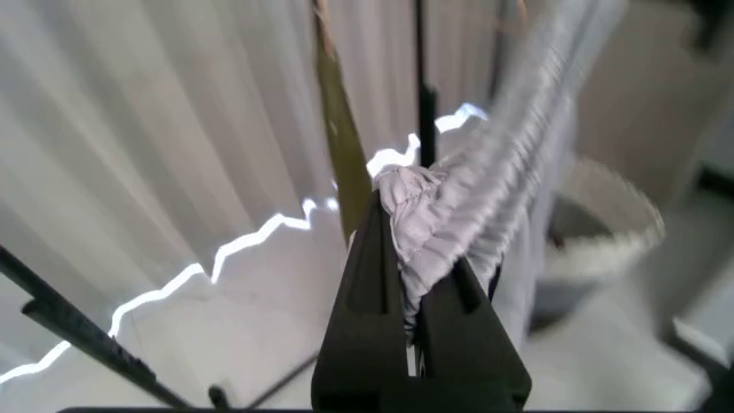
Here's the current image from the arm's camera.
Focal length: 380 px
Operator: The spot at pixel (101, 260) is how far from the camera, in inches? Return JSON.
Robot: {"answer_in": 48.5}
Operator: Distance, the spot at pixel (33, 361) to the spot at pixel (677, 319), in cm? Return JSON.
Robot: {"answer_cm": 204.4}
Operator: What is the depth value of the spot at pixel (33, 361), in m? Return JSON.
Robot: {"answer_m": 1.229}
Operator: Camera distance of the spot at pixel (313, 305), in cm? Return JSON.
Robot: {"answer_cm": 128.6}
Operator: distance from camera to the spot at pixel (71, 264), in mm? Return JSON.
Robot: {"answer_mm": 1182}
